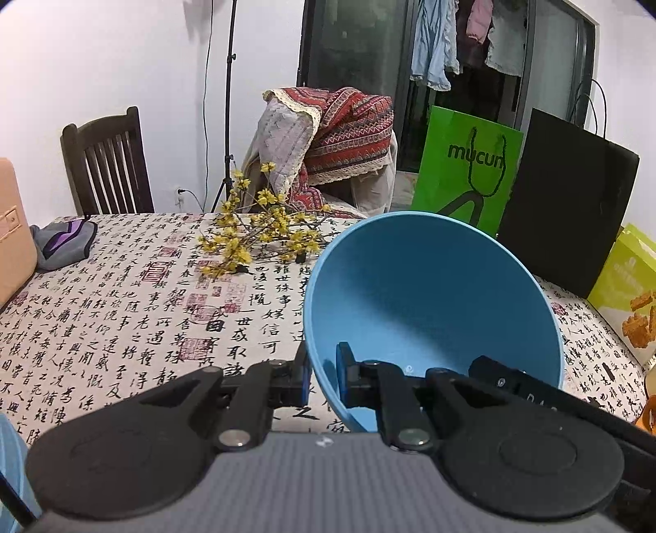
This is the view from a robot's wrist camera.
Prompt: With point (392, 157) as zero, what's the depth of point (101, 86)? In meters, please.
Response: -0.479 m

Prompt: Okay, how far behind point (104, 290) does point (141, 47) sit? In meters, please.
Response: 0.423 m

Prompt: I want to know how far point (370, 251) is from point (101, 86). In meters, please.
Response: 1.080 m

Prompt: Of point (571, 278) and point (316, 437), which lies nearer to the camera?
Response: Point (316, 437)

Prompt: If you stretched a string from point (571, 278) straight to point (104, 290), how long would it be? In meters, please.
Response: 0.888 m

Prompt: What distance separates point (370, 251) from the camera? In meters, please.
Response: 0.191 m

